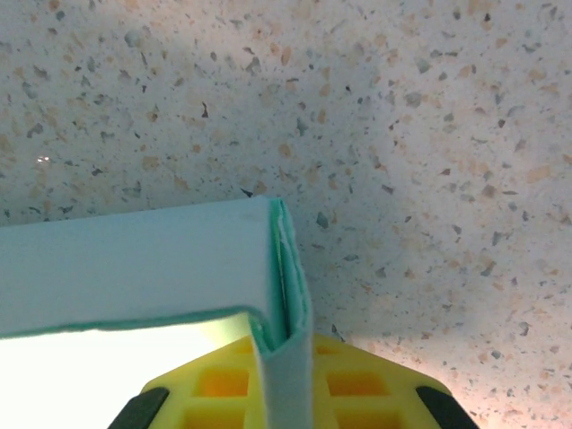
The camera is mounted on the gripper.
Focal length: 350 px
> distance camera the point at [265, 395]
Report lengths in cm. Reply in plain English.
The distance between the lens and the point at [265, 395] is 6.3 centimetres.
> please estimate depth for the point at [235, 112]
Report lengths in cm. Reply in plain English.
The image puts the point at [235, 112] at a depth of 8.2 centimetres.
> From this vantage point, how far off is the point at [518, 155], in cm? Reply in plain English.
The point at [518, 155] has a depth from the camera of 8.1 centimetres.
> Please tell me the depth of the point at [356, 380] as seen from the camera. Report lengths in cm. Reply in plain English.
The image puts the point at [356, 380] at a depth of 7.1 centimetres.
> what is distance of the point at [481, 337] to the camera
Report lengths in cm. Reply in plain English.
The image puts the point at [481, 337] at a depth of 9.7 centimetres.
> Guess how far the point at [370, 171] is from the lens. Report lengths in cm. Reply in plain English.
Measured from the camera, the point at [370, 171] is 8.4 centimetres away.
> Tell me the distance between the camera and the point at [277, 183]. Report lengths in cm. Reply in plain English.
The range from the camera to the point at [277, 183] is 8.7 centimetres.
